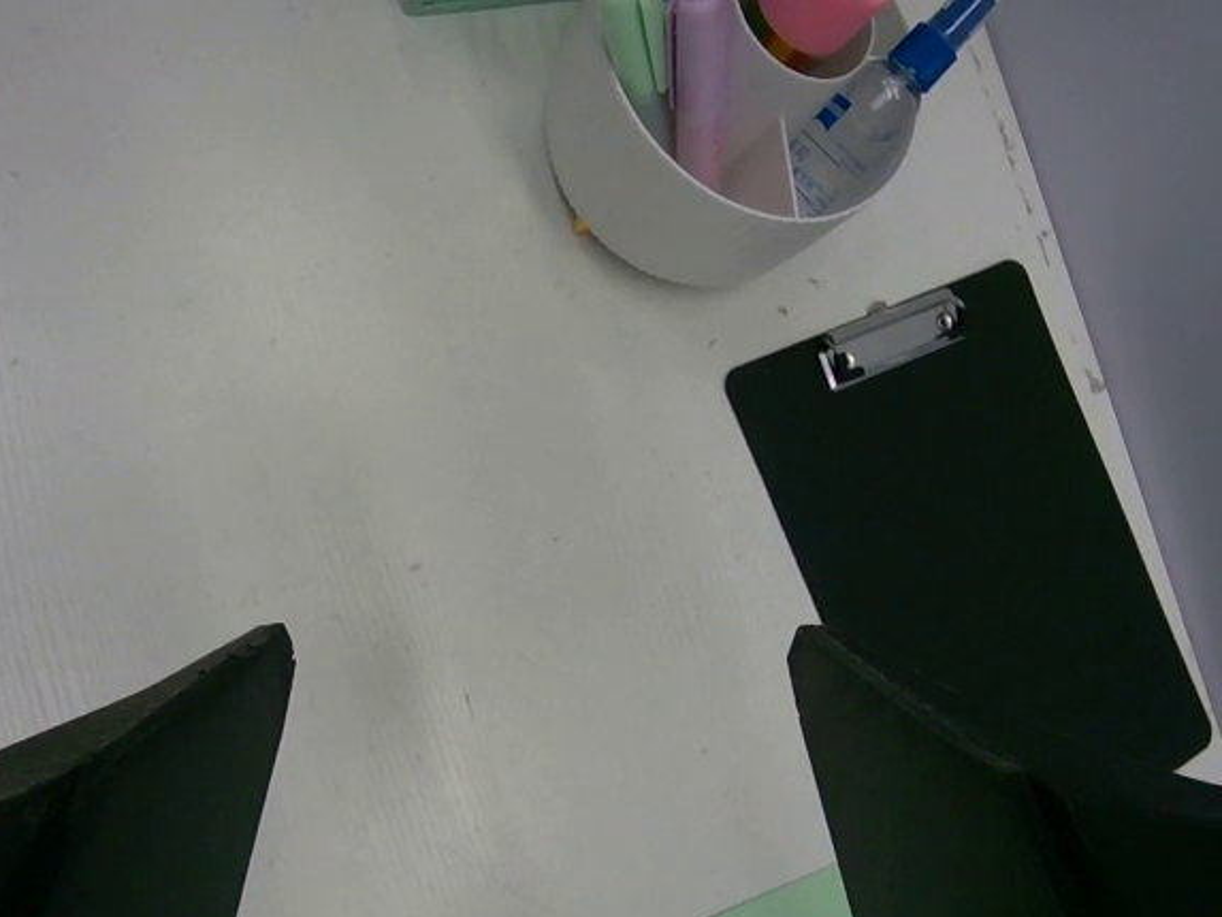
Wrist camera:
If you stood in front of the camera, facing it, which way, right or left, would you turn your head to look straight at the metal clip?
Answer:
Left.
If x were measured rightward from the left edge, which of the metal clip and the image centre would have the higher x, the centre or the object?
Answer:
The object.
